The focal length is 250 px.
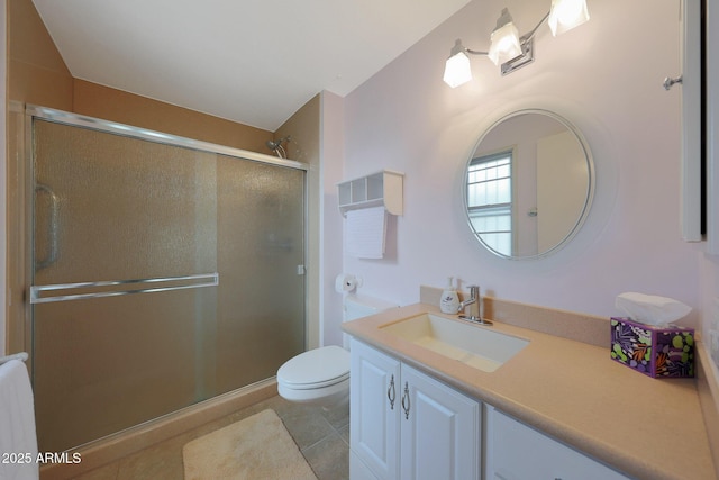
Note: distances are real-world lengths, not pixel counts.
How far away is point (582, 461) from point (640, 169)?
0.88m

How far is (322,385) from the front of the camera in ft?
4.31

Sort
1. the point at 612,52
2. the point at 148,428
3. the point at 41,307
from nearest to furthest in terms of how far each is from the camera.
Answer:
the point at 612,52 → the point at 41,307 → the point at 148,428

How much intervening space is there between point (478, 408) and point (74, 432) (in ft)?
6.73

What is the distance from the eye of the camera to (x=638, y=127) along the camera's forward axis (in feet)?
2.66

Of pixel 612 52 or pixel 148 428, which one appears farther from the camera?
pixel 148 428

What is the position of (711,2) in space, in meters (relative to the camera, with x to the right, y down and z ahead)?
(0.61, -0.41, 0.42)

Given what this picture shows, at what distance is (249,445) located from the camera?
1420 mm

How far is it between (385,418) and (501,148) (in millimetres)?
1228

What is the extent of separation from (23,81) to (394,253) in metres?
2.04

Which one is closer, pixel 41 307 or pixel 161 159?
pixel 41 307

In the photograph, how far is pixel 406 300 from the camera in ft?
4.99

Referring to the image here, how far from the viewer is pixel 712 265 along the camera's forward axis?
0.56m

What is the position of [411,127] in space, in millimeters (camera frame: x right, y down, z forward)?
(317, -681, 1490)

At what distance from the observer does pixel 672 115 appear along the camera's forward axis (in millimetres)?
751

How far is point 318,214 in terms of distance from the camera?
79.7 inches

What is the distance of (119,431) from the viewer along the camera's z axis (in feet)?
4.70

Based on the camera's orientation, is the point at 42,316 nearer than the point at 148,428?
Yes

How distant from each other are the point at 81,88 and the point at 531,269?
3103 mm

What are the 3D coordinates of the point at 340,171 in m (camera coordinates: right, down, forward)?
(-0.15, -0.57, 2.04)

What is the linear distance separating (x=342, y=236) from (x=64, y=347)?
5.65 feet

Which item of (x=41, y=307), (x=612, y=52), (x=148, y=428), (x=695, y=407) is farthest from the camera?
(x=148, y=428)

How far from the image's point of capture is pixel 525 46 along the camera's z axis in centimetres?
104
